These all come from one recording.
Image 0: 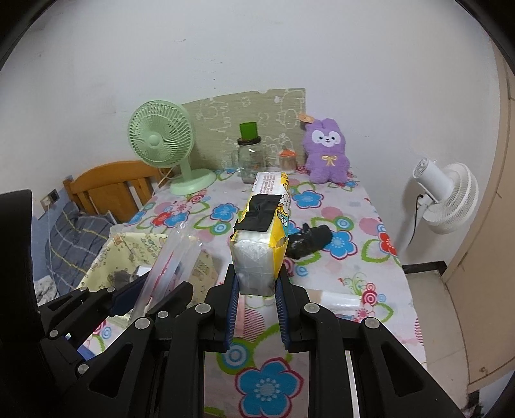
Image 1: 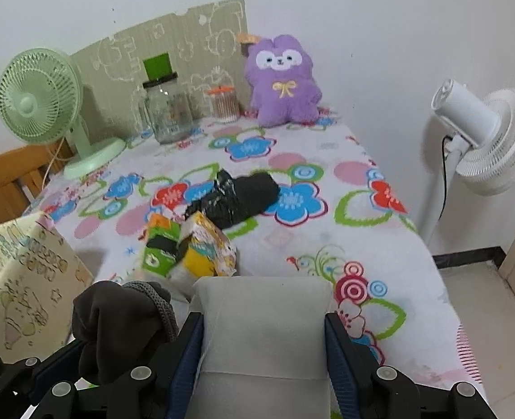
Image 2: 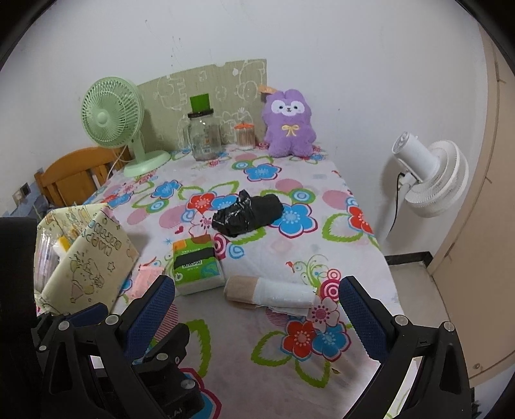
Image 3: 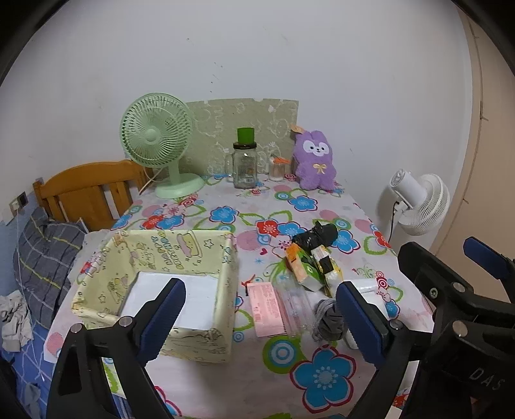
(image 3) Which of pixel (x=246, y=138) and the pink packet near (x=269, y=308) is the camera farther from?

pixel (x=246, y=138)

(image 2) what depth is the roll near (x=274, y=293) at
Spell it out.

seven inches

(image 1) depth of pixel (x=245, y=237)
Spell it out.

eleven inches

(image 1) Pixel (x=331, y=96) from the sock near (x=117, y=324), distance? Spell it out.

twenty-six inches

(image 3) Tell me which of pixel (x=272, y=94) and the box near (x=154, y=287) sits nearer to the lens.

the box near (x=154, y=287)

